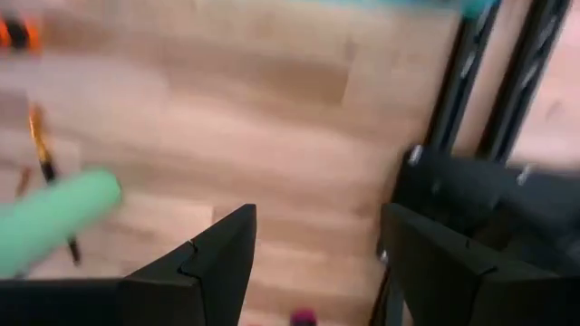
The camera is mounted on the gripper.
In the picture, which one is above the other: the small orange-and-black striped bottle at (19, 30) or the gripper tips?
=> The small orange-and-black striped bottle at (19, 30)
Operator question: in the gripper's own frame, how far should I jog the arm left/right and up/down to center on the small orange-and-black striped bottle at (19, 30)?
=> 252 mm to the left, then 75 mm up
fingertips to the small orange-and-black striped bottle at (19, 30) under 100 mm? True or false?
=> False
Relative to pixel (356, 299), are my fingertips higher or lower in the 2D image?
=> Higher
